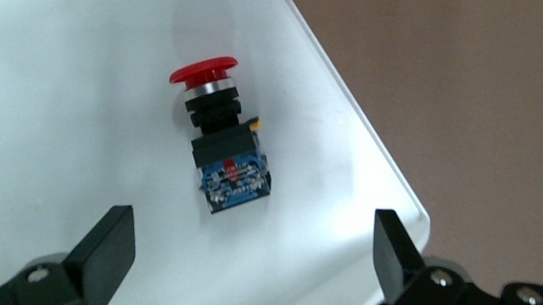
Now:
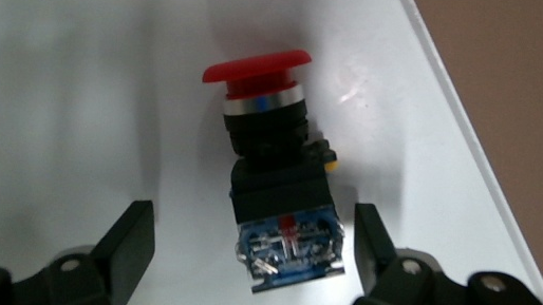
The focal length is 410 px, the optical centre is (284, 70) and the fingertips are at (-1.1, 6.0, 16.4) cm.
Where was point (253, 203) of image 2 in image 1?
[206, 154]
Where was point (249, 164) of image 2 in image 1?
[202, 129]
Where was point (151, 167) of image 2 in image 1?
[142, 146]
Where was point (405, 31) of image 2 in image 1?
[303, 41]
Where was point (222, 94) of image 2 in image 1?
[184, 89]
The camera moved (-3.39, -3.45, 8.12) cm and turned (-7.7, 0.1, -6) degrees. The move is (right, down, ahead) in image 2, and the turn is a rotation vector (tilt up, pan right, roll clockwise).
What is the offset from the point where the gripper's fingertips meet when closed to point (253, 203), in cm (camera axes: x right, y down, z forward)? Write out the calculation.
Same point in image 1: (206, 154)
Lens distortion: small
Without the rotation = (206, 154) rotated by (7.7, -0.1, 6) degrees = (201, 89)
Parallax in y = 89 − 203 = -114 px
Pixels from centre = 89 − 70 = 19 px
Depth = (focal length × move down − pixels from centre × move ahead) / parallax = (410 × (-3.45) − 19 × 8.12) / (-114) = (-1414.5 − 154.28) / (-114) = -1568.78 / (-114) = 13.8 cm
Right of the camera = (x − centre x) × depth / focal length = (253 − 284) × 13.8 / 410 = -1.0 cm
Down from the camera = (y − centre y) × depth / focal length = (203 − 70) × 13.8 / 410 = 4.5 cm
Offset = (right, down, depth) − fingertips = (-1.0, 4.5, 13.8) − (-1.1, 6.0, 16.4) = (0.1, -1.5, -2.6) cm
Between the fingers? maybe
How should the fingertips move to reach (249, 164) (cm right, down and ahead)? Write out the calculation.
Same point in image 1: (202, 129)
Lens distortion: small
Without the rotation = (202, 129) rotated by (7.7, -0.1, 6) degrees = (199, 65)
Parallax in y = 65 − 164 = -99 px
Pixels from centre = 65 − 70 = -5 px
Depth = (focal length × move down − pixels from centre × move ahead) / parallax = (410 × (-3.45) − (-5) × 8.12) / (-99) = (-1414.5 − (-40.6)) / (-99) = -1373.9 / (-99) = 13.9 cm
Right of the camera = (x − centre x) × depth / focal length = (249 − 284) × 13.9 / 410 = -1.2 cm
Down from the camera = (y − centre y) × depth / focal length = (164 − 70) × 13.9 / 410 = 3.2 cm
Offset = (right, down, depth) − fingertips = (-1.2, 3.2, 13.9) − (-1.1, 6.0, 16.4) = (-0.1, -2.8, -2.5) cm
Between the fingers? no
